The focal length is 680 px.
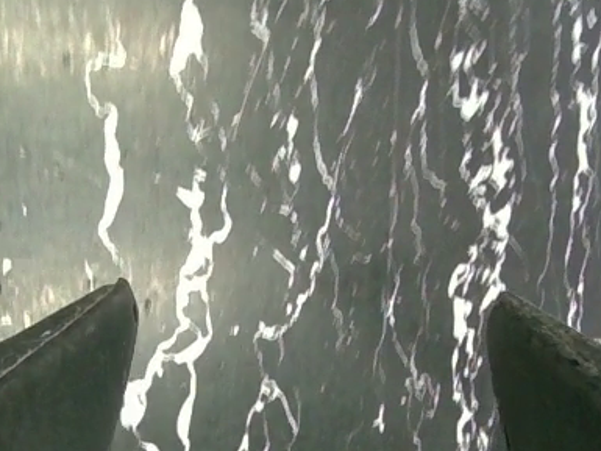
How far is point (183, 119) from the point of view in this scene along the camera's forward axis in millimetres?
293

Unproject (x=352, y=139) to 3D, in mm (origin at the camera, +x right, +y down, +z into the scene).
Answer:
(27, -45, 352)

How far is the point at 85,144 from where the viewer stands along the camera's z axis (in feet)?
0.88

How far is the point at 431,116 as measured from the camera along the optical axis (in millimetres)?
386

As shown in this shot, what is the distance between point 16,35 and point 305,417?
234 mm

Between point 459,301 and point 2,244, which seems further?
point 459,301

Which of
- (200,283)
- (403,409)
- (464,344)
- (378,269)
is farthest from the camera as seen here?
(464,344)

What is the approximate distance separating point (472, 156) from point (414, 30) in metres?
0.09

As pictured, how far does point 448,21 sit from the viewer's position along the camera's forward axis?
382mm

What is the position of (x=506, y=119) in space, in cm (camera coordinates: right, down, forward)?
(13.2, -6.8, 42.8)

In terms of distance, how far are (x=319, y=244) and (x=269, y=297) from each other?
0.04m

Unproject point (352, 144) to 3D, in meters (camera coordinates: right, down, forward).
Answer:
(0.027, -0.043, 0.353)

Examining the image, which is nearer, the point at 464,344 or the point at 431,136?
the point at 431,136

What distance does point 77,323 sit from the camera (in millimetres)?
116

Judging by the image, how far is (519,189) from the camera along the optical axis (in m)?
0.45

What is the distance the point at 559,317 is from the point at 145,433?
332 millimetres

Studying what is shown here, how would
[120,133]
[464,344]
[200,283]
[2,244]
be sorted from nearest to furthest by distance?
[2,244]
[120,133]
[200,283]
[464,344]

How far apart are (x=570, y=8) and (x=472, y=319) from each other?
222 millimetres

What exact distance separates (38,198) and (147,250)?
0.170 ft

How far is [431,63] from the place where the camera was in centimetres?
37.9

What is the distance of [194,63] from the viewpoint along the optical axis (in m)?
0.29

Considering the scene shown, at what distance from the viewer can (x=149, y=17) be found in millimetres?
276

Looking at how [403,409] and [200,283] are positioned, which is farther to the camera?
[403,409]
